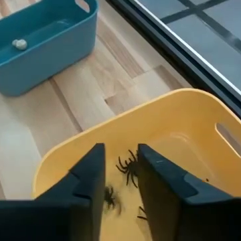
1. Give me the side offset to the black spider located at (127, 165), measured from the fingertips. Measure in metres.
0.011 m to the right.
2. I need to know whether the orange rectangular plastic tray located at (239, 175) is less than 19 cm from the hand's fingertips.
Yep.
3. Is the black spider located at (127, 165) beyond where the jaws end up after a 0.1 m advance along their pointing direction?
Nope.
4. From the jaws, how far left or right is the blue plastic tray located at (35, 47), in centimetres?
7.8 cm to the left.
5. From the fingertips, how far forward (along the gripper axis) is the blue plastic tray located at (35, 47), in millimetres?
About 127 mm.
